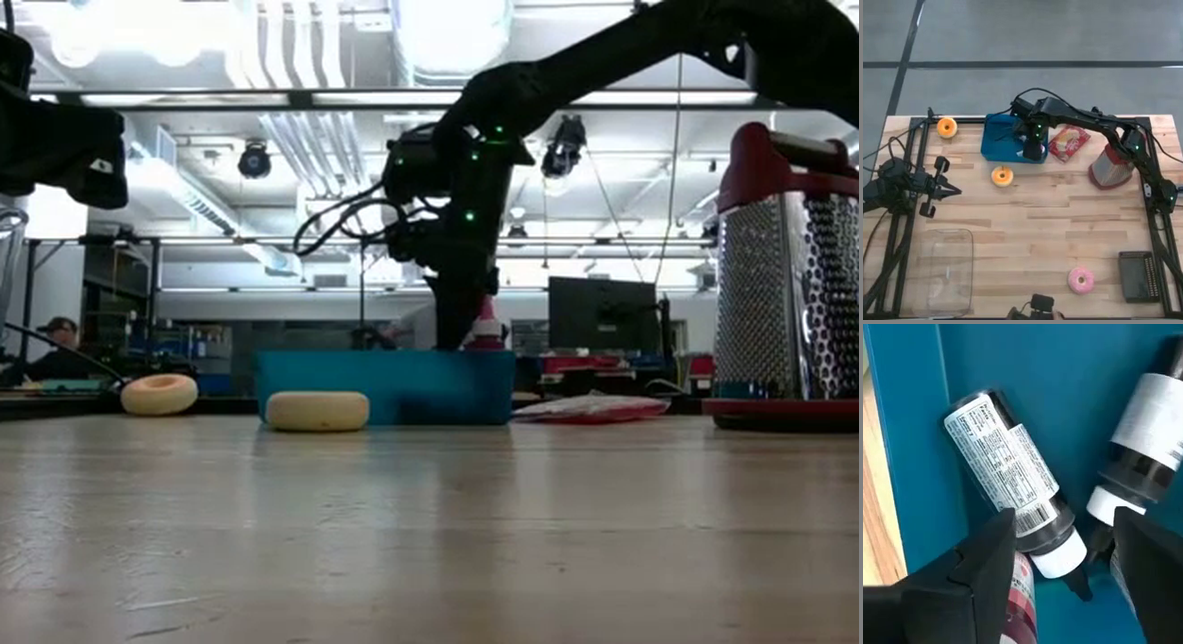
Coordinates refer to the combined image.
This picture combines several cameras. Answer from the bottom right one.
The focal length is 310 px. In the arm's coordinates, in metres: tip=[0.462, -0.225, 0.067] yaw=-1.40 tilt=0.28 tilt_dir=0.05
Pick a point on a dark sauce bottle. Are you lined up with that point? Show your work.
Dark sauce bottle: pixel (1016, 485)
Going straight down, the gripper lands at: (1060, 504)
Offset right in the image ≈ -0.021 m
Offset up in the image ≈ 0.011 m
Image right, in the arm's axes = (cos(yaw), sin(yaw)) = (cos(-1.40), sin(-1.40)) = (0.170, -0.985)
Image up, in the arm's axes = (-sin(yaw), cos(yaw)) = (0.985, 0.170)
Move = offset right * image right + offset up * image up = -0.021 * (0.170, -0.985) + 0.011 * (0.985, 0.170) = (0.007, 0.023) m
Target = tip + move = (0.462, -0.225) + (0.007, 0.023) = (0.469, -0.202) m
Length of the move = sqrt(0.007^2 + 0.023^2) = 0.024 m
Lined up (within 0.02 m)? 0.024 >= 0.02, so no
